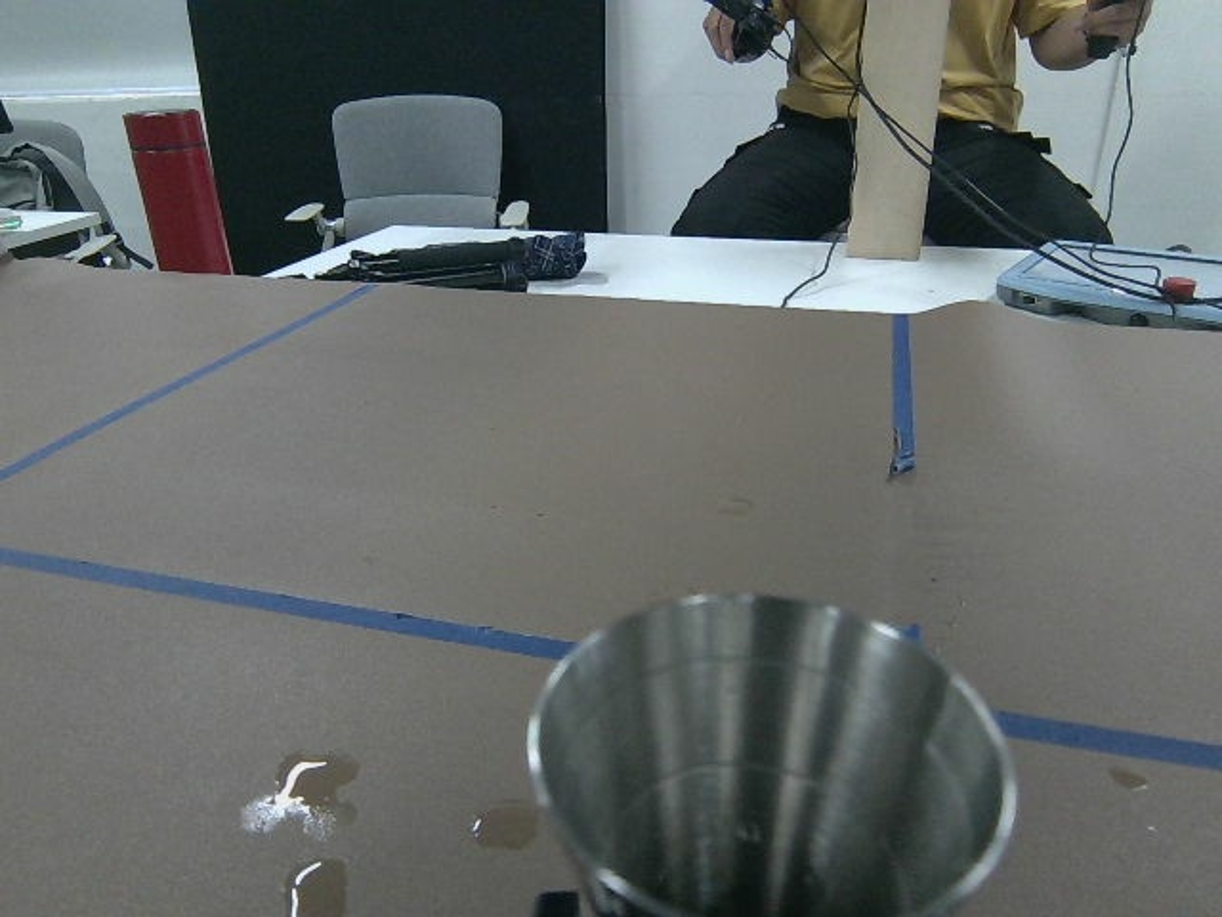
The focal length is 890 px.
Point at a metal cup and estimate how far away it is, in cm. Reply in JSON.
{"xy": [745, 755], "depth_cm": 12.6}
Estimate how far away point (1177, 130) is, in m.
2.121
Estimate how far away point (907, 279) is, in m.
1.070
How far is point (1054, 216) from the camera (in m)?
1.265
